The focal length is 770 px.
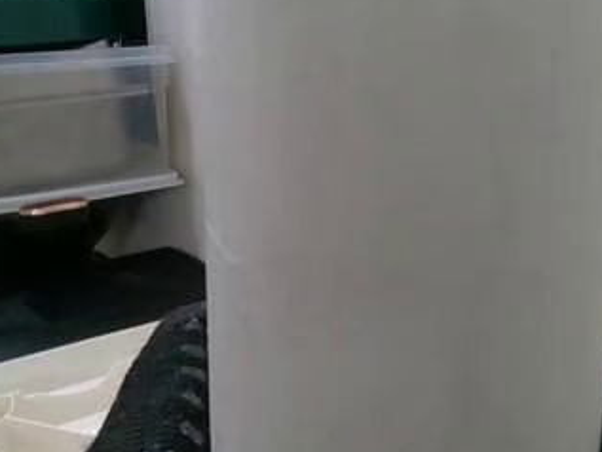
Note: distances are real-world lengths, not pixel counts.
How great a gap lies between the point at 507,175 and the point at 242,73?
0.02 metres

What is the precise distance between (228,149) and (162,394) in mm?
24

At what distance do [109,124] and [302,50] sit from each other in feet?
2.11

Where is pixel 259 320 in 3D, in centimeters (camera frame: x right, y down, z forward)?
(-0.3, 0.7, 5.6)

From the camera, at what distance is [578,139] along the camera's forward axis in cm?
5.5

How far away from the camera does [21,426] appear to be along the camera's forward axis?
0.36 metres

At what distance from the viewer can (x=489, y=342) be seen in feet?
0.18

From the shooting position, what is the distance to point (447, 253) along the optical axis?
0.177ft

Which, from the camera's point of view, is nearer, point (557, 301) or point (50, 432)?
point (557, 301)

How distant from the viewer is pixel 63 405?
1.257 feet

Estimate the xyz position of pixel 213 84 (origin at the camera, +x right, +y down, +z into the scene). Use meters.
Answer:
(-0.006, -0.011, 0.058)

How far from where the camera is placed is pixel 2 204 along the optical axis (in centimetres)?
60.7

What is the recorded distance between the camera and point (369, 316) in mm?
54

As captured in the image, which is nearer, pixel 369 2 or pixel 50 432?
pixel 369 2

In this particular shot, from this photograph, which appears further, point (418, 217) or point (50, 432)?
point (50, 432)

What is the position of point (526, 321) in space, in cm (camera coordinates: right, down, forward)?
(1.6, 0.7, 5.5)

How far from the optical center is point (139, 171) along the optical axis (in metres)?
0.69

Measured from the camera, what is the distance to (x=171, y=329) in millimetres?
77
